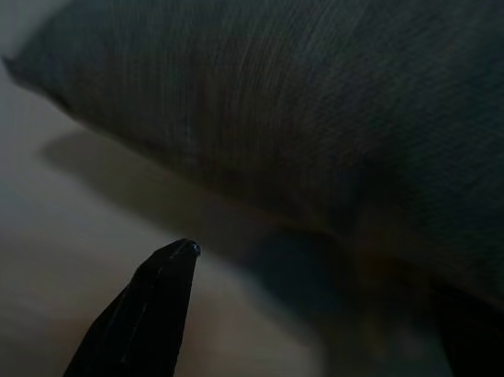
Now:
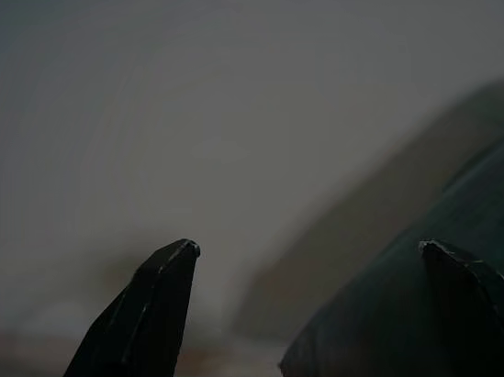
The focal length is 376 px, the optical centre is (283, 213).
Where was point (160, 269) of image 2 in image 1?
on the gripper
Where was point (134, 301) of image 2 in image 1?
on the gripper
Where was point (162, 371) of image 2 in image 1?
on the gripper
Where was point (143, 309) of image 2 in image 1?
on the gripper
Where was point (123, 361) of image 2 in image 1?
on the gripper
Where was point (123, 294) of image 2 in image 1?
on the gripper
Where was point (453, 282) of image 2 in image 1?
on the gripper
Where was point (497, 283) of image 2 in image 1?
on the gripper
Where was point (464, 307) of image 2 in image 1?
on the gripper
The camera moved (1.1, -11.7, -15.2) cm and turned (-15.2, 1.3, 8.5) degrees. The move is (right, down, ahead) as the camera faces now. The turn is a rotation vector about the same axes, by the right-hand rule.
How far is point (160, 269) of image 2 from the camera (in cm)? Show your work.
Same point in image 1: it moves with the camera, so can't triangulate
Depth ≈ 8.6 cm
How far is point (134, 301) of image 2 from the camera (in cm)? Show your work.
Same point in image 1: it moves with the camera, so can't triangulate
Depth ≈ 7.7 cm
